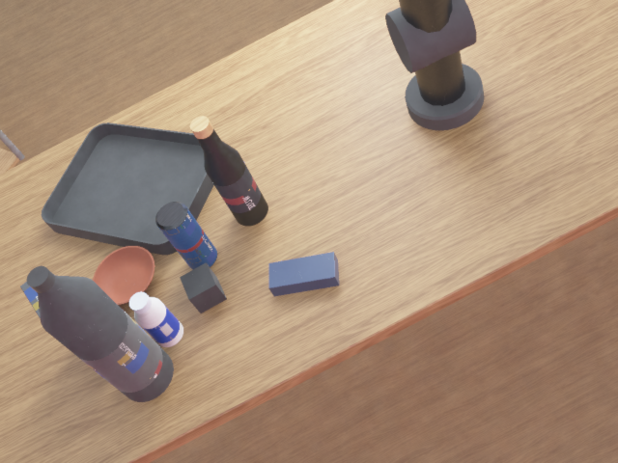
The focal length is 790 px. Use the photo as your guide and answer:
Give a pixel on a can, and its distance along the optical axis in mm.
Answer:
(185, 234), 1225 mm

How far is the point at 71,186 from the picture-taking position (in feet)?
4.931

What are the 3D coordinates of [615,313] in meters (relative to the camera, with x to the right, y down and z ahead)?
(0.684, 0.182, 1.771)

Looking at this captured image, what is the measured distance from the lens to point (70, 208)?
4.829ft

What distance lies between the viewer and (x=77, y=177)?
1.512 meters

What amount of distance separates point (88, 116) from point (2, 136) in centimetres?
28.1

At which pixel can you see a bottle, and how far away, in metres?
(101, 334), 1.048 metres

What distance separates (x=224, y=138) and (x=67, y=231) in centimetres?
32.9

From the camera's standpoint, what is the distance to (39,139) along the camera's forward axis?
2.651 metres

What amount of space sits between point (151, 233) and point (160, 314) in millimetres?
235

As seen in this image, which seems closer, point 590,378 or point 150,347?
point 150,347

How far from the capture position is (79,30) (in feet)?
9.597

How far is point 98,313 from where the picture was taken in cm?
103.0

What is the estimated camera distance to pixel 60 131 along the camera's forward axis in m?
2.642

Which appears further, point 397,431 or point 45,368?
point 397,431

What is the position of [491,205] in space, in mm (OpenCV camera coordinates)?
(282, -39, 1223)

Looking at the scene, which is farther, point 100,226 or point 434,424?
point 434,424

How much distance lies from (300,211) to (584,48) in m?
0.554

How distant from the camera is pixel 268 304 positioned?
123.9cm
